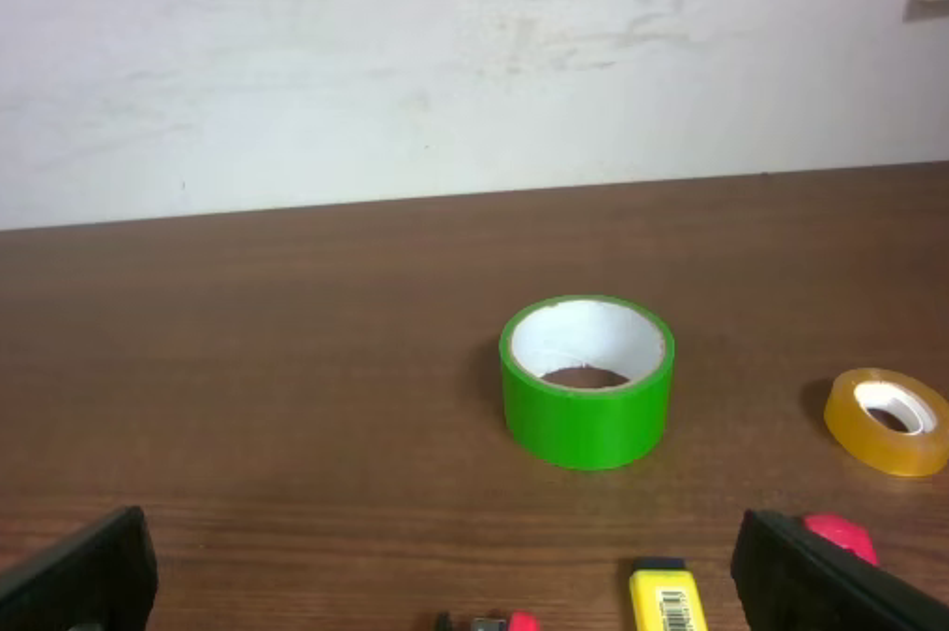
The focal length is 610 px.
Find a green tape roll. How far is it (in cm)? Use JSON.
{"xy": [589, 428], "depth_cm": 29.3}
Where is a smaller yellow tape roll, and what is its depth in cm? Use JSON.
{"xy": [905, 454], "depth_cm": 28.0}
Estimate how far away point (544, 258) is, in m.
0.494
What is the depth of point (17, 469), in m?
0.358
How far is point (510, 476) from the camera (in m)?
0.312
